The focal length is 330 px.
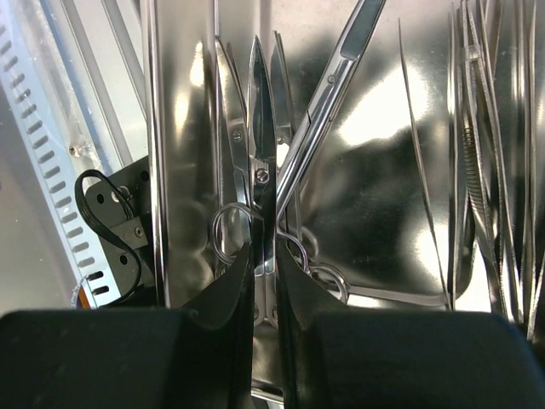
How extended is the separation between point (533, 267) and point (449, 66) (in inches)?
3.23

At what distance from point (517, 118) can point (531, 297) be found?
0.068 metres

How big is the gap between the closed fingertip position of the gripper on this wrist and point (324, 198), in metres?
0.035

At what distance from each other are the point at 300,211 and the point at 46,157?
0.613 feet

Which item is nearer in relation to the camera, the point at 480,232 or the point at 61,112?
the point at 480,232

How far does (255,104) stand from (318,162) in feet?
0.135

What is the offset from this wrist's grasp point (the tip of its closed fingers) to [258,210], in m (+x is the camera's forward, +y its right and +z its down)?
(0.014, -0.004, -0.017)

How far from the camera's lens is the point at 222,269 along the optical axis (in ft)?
0.590

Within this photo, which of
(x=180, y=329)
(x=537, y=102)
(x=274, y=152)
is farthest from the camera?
(x=274, y=152)

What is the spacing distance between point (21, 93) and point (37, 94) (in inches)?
0.66

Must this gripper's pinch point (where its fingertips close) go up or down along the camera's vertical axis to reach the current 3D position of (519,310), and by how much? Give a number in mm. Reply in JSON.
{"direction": "down", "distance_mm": 21}

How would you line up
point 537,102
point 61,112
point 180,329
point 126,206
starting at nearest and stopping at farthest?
point 180,329
point 537,102
point 126,206
point 61,112

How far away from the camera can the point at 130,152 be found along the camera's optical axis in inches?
7.80

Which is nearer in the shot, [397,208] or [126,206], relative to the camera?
[397,208]

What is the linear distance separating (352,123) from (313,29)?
0.146 feet

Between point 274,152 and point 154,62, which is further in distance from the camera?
point 274,152

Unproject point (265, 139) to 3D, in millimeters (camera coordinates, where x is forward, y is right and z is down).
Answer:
(158, -2, -30)

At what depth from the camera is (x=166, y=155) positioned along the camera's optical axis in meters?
0.152

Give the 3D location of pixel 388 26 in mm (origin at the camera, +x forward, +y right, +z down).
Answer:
(131, 48, -71)

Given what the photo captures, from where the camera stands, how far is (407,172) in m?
0.137

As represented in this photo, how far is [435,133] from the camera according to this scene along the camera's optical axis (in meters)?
0.130

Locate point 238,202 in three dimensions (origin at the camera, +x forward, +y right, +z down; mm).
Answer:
(169, -16, 0)

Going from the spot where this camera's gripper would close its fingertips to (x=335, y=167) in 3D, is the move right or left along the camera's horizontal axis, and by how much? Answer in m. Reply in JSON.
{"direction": "right", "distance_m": 0.031}

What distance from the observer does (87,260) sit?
8.98 inches

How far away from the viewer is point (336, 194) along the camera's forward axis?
151 millimetres

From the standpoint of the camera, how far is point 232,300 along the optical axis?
82 mm

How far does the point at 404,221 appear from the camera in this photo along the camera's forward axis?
141 millimetres
